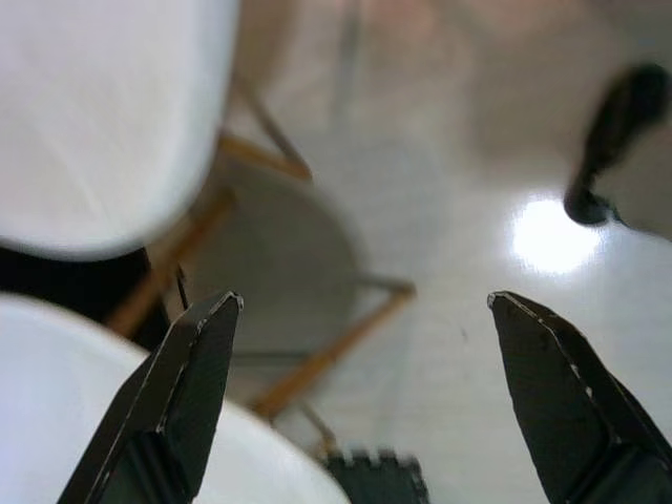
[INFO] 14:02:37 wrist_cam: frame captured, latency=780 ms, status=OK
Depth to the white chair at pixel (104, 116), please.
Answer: approximately 12.9 inches
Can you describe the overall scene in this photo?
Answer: Two smooth white shapes, which look like chair seats, fill the left side, with brown legs showing beneath them on a pale, shiny floor. A bright reflection and a blurry dark object are on the right. Two dark gripper fingers reach in from the bottom of the view.
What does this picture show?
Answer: It is a blurry view from a gripper with two dark fingers, looking past white furniture with brown legs towards a glossy floor.
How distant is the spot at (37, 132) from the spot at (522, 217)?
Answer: approximately 23.4 inches
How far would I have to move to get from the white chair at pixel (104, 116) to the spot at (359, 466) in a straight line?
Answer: approximately 33.1 inches
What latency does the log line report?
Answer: 780 ms
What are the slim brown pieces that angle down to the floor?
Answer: Furniture legs
